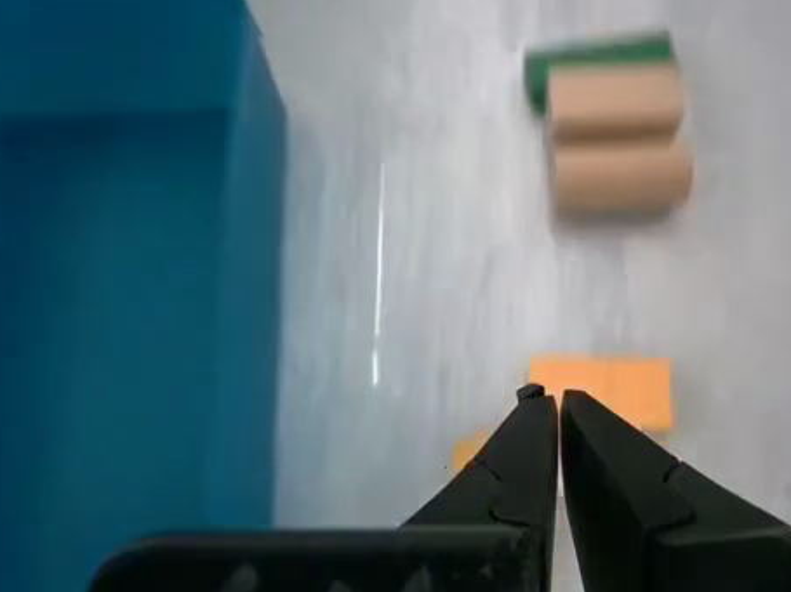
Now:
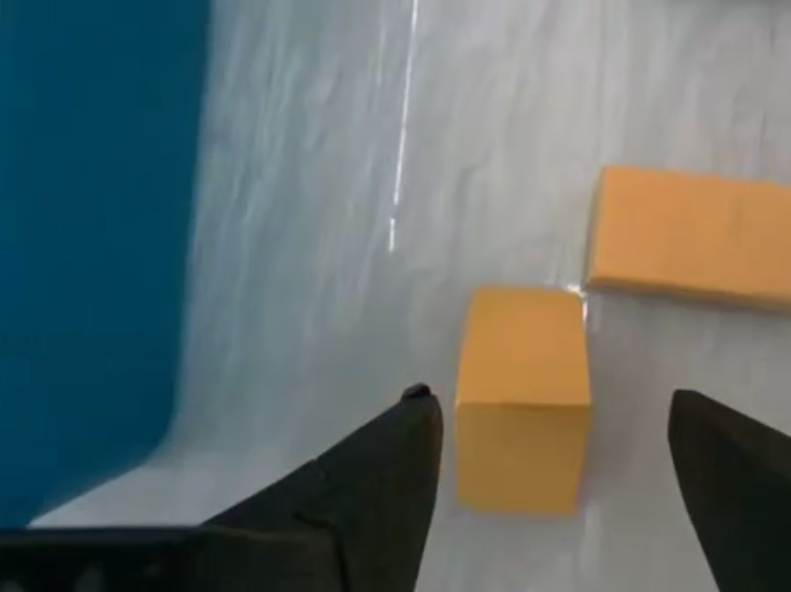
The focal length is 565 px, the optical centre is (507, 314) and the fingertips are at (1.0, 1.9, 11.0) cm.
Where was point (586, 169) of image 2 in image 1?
[519, 357]
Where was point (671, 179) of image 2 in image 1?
[571, 358]
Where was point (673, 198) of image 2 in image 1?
[571, 373]
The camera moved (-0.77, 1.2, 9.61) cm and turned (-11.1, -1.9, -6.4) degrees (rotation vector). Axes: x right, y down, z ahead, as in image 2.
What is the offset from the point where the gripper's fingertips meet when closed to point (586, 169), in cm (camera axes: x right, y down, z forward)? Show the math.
In image 1: (519, 357)
Lens distortion: small
With the camera's turn undone = (519, 357) rotated by (11.1, 1.9, 6.4) degrees = (539, 249)
Shift in y = 249 − 169 = 80 px
Pixels from centre = 249 − 314 = -65 px
Depth = (focal length × move down − pixels from centre × move ahead) / shift = (565 × 1.2 − (-65) × 9.61) / 80 = (678 − (-624.65)) / 80 = 1302.65 / 80 = 16.3 cm
Right of the camera = (x − centre x) × depth / focal length = (586 − 507) × 16.3 / 565 = 2.3 cm
Down from the camera = (y − centre y) × depth / focal length = (169 − 314) × 16.3 / 565 = -4.2 cm
Offset = (right, down, depth) − fingertips = (2.3, -4.2, 16.3) − (1.0, 1.9, 11.0) = (1.3, -6.1, 5.3) cm
Between the fingers? no
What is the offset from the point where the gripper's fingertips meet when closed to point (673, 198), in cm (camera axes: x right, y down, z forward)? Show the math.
In image 1: (571, 373)
Lens distortion: small
With the camera's turn undone = (571, 373) rotated by (11.1, 1.9, 6.4) degrees = (589, 271)
Shift in x = 589 − 673 = -84 px
Pixels from centre = 589 − 507 = 82 px
Depth = (focal length × move right − pixels from centre × move ahead) / shift = (565 × (-0.77) − 82 × 9.61) / (-84) = (-435.05 − 788.02) / (-84) = -1223.07 / (-84) = 14.6 cm
Right of the camera = (x − centre x) × depth / focal length = (673 − 507) × 14.6 / 565 = 4.3 cm
Down from the camera = (y − centre y) × depth / focal length = (198 − 314) × 14.6 / 565 = -3.0 cm
Offset = (right, down, depth) − fingertips = (4.3, -3.0, 14.6) − (1.0, 1.9, 11.0) = (3.3, -4.9, 3.6) cm
Between the fingers? no
